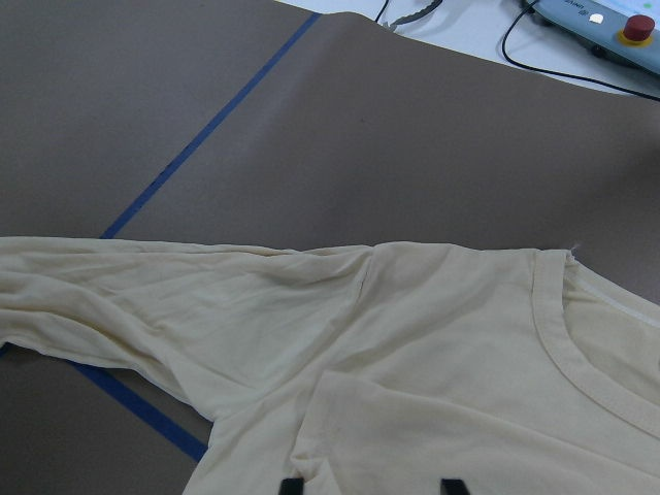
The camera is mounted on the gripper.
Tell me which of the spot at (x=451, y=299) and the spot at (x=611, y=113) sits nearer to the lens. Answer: spot at (x=451, y=299)
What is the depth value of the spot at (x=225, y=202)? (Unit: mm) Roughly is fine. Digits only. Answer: 386
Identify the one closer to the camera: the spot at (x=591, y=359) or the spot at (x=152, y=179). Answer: spot at (x=591, y=359)
